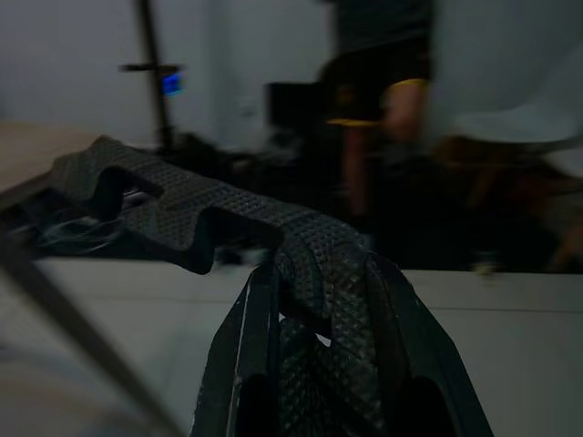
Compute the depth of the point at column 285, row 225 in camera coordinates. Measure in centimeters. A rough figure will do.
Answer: About 11 centimeters from the camera.
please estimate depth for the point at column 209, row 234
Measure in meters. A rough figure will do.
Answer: About 0.12 meters.
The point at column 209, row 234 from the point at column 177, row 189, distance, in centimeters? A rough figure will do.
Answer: roughly 2 centimeters
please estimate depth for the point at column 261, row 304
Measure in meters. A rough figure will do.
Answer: Looks like 0.08 meters.
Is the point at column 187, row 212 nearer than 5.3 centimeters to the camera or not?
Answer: no
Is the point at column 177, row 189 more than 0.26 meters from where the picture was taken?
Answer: no
